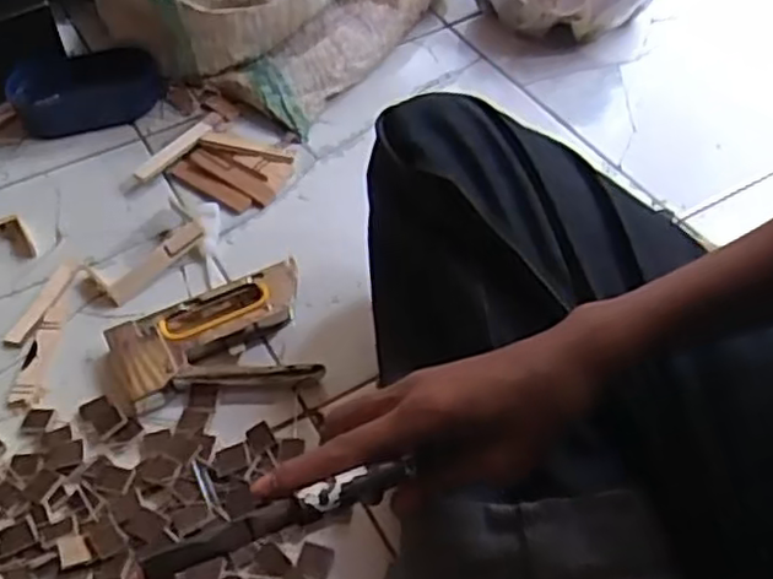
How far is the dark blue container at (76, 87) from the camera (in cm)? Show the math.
Edge pixels: (10, 105), (163, 77)
Real size: about 17.0 cm
Size in pixels = sqrt((163 - 10)^2 + (105 - 77)^2) = 156 px
Focal length: about 820 px
Depth = focal length * real size / size in pixels = 820 * 17.0 / 156 = 89.4 cm
